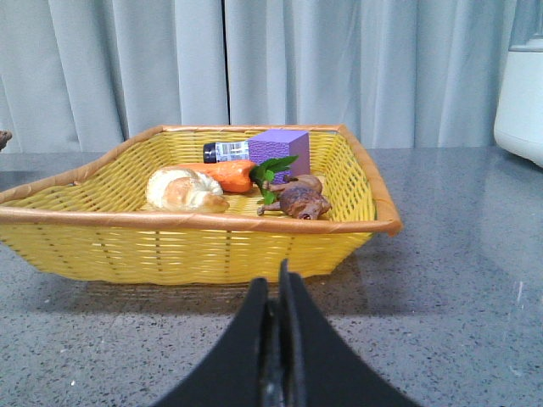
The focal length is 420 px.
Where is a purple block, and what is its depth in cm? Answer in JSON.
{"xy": [280, 153], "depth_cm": 50.9}
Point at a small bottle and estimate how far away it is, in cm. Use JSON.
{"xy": [225, 151], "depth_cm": 56.5}
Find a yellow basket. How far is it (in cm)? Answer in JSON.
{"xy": [196, 247], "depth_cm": 26.9}
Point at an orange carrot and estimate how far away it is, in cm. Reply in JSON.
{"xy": [226, 173], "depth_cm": 50.2}
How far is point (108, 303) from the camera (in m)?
0.310
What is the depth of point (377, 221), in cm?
25.3
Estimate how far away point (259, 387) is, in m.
0.066
